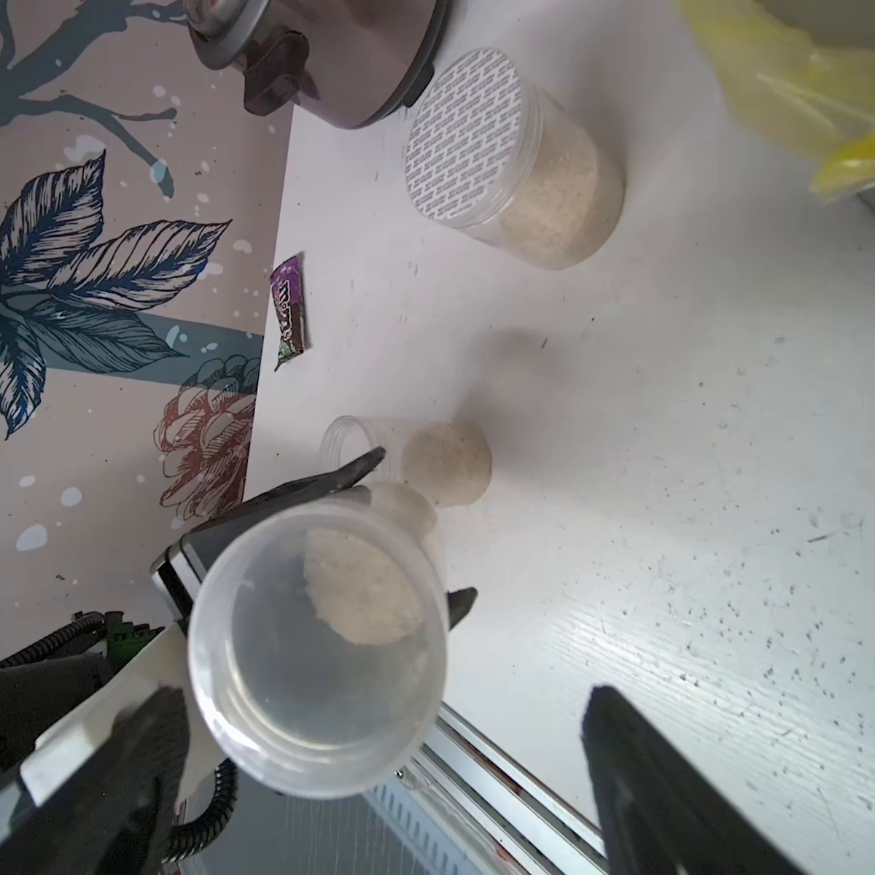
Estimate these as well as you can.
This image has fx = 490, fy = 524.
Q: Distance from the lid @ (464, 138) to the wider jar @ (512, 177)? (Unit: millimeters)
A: 37 millimetres
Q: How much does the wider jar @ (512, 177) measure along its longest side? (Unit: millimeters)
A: 142 millimetres
